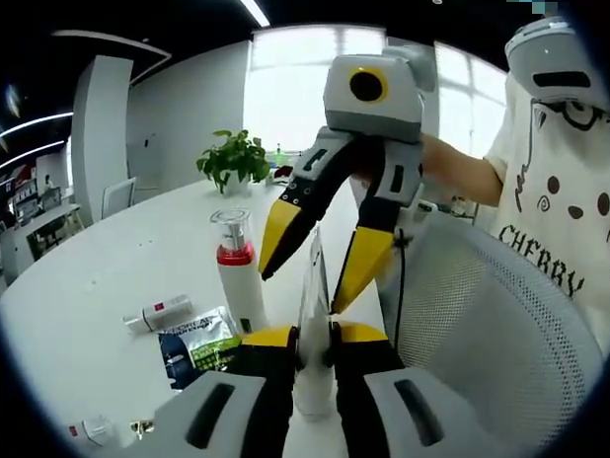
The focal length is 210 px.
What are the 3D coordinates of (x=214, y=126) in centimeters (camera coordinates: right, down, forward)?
(-118.9, -131.9, 230.5)

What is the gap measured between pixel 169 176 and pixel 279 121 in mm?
1818

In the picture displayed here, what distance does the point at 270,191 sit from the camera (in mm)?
1062

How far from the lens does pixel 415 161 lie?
12.5cm

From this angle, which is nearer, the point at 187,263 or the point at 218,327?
the point at 218,327

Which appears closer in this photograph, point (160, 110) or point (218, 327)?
point (218, 327)

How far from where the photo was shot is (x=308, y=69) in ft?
6.58

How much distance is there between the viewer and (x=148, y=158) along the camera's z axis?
248.2cm

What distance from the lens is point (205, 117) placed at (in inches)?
89.24

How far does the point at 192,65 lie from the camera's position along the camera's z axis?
1992 millimetres

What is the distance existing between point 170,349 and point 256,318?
135 mm

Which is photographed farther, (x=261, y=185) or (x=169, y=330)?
(x=261, y=185)

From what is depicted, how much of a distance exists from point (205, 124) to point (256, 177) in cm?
196.4

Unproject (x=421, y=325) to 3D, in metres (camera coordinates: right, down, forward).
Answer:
(0.152, 0.128, 0.222)

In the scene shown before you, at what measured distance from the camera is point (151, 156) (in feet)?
8.10

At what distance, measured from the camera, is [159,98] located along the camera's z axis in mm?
2158

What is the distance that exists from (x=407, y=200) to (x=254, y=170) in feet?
3.22
